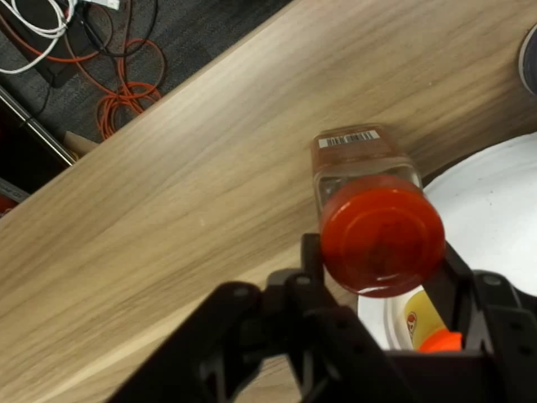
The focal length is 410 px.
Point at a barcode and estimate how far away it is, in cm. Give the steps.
Position in the image: (362, 136)
Edges: (319, 143), (377, 134)
Size in the image = √((377 − 319)² + (143 − 134)²) = 59 px
Actual size ≈ 3.0 cm
Depth = focal length × actual size ÷ size in the image = 410 × 3.0 ÷ 59 = 20.8 cm
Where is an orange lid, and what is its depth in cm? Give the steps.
Position in the image: (382, 227)
Edges: (321, 236), (444, 236)
Size in the image = 444 − 321 = 123 px
Actual size ≈ 4.3 cm
Depth = focal length × actual size ÷ size in the image = 410 × 4.3 ÷ 123 = 14.3 cm
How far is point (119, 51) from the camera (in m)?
1.253
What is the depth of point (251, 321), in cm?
11.2
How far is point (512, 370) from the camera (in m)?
0.081
